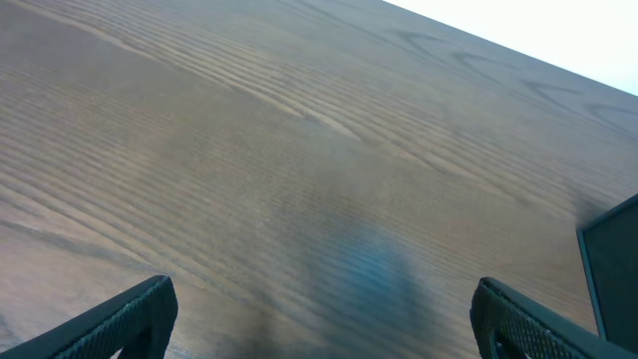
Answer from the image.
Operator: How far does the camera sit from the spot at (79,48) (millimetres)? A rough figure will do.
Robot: 311 millimetres
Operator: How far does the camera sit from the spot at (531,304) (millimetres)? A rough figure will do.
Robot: 73 millimetres
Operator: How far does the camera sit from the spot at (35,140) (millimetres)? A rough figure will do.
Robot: 240 millimetres
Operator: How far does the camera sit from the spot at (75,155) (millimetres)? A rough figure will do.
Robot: 239 millimetres
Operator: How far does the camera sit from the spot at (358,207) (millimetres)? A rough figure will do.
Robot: 264 millimetres
